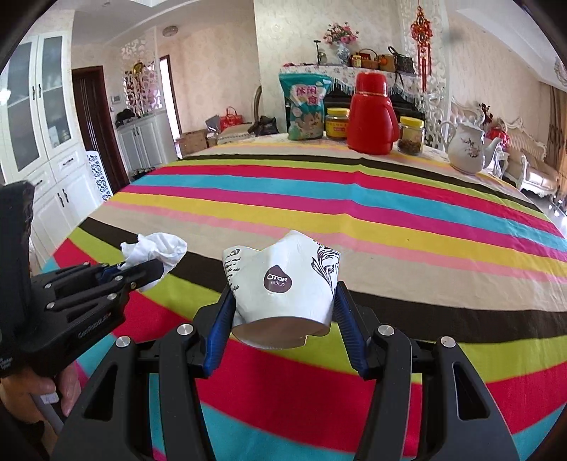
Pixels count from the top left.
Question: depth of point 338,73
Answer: 173.3cm.

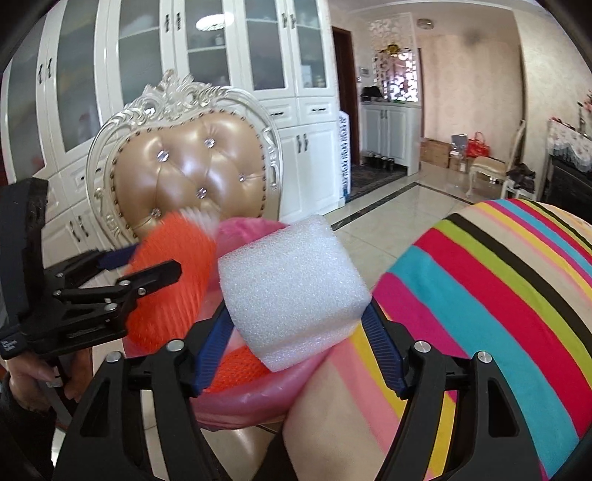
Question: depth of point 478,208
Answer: 35.8cm.

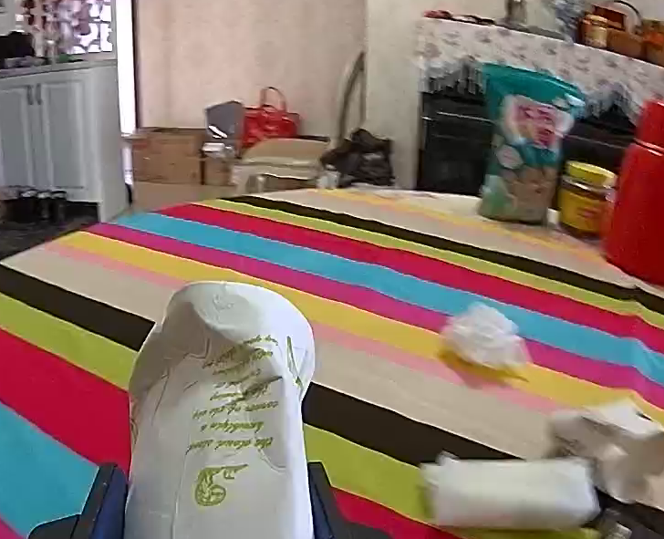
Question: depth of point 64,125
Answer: 293.6cm.

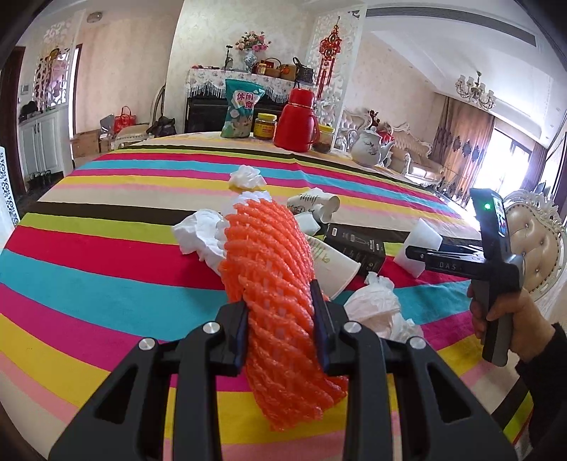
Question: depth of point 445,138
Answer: 371.7cm.

